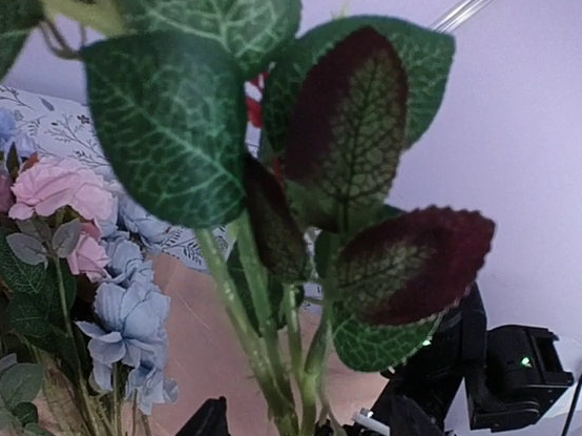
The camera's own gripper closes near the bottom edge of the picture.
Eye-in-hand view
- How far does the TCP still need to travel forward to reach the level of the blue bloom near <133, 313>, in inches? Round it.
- 5 in forward.
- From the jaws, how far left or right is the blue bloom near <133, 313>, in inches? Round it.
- From here, 5 in left.
